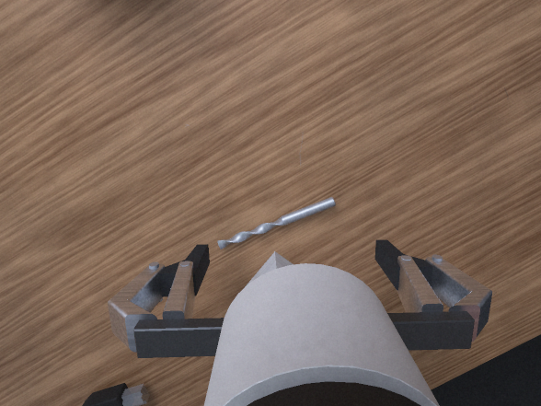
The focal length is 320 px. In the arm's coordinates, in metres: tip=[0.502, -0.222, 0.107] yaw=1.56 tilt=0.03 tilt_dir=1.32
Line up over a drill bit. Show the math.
Drill bit: pixel (281, 221)
Where the gripper would land: (287, 230)
Gap right in the picture ≈ -0.004 m
Gap up in the picture ≈ 0.009 m
Picture right, in the arm's axes = (cos(yaw), sin(yaw)) = (cos(1.56), sin(1.56)) = (0.011, 1.000)
Picture up, in the arm's axes = (-sin(yaw), cos(yaw)) = (-1.000, 0.011)
Move = gap right · picture right + gap up · picture up = -0.004 · (0.011, 1.000) + 0.009 · (-1.000, 0.011) = (-0.009, -0.004) m
Target = tip + move = (0.502, -0.222) + (-0.009, -0.004) = (0.493, -0.226) m
Distance to move = √((-0.009)² + (-0.004)²) = 0.010 m
Lined up before the move (within 0.02 m)? 0.010 < 0.02, so yes
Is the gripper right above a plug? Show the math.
Plug: pixel (119, 396)
Where the gripper would land: (287, 230)
Gap right in the picture ≈ -0.124 m
Gap up in the picture ≈ -0.117 m
Picture right, in the arm's axes = (cos(yaw), sin(yaw)) = (cos(1.56), sin(1.56)) = (0.011, 1.000)
Picture up, in the arm's axes = (-sin(yaw), cos(yaw)) = (-1.000, 0.011)
Move = gap right · picture right + gap up · picture up = -0.124 · (0.011, 1.000) + (-0.117) · (-1.000, 0.011) = (0.116, -0.125) m
Target = tip + move = (0.502, -0.222) + (0.116, -0.125) = (0.618, -0.347) m
Distance to move = √(0.116² + (-0.125)²) = 0.171 m
Lined up (within 0.02 m)? 0.171 ≥ 0.02, so no
